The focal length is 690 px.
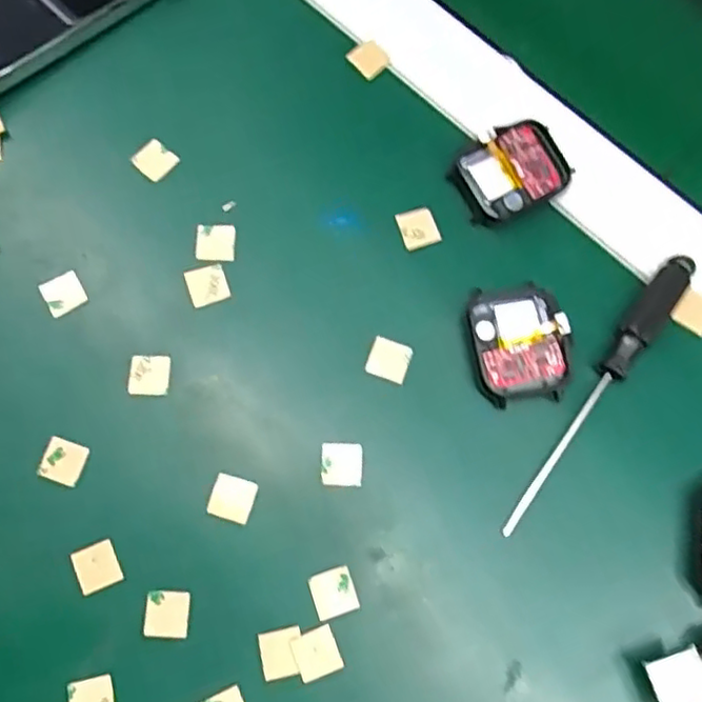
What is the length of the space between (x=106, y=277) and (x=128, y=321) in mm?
22

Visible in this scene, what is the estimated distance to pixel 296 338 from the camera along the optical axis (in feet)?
0.92

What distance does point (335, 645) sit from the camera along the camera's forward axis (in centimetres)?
25.1

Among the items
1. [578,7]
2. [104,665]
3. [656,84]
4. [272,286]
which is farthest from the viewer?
[656,84]

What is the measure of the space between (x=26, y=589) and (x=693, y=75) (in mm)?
1105

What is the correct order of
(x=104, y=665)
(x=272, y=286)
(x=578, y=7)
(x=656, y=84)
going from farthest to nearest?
(x=656, y=84), (x=578, y=7), (x=272, y=286), (x=104, y=665)

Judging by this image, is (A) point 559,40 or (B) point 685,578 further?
(A) point 559,40

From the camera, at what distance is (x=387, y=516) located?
0.26 metres

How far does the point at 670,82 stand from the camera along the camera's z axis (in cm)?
103.2

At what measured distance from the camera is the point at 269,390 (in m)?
0.28

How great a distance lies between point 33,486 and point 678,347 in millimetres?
261

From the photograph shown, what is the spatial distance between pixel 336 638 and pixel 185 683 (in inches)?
2.18

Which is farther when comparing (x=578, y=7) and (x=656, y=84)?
(x=656, y=84)

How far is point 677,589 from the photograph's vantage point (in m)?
0.26

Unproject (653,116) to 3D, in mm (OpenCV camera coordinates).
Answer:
(459, -357, 1063)

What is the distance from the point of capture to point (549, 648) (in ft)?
0.84

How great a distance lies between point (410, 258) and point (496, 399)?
69 mm

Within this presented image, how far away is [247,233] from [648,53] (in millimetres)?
918

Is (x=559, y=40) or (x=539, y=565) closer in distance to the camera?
(x=539, y=565)

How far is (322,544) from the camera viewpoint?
260 millimetres

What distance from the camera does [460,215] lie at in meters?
0.29

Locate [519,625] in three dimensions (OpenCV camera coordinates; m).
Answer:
(0.062, 0.101, 0.257)

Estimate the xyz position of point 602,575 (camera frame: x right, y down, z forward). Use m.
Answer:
(0.095, 0.084, 0.264)
